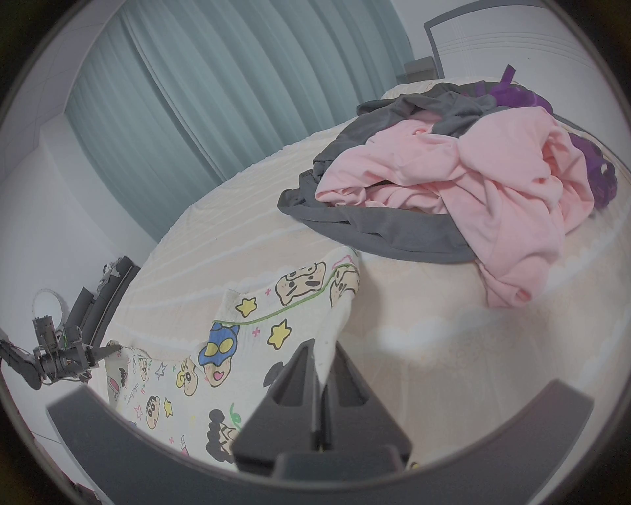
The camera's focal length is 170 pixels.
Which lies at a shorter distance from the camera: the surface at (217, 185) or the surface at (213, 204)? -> surface at (213, 204)
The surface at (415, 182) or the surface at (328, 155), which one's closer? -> surface at (415, 182)
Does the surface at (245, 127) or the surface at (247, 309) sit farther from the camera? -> surface at (245, 127)
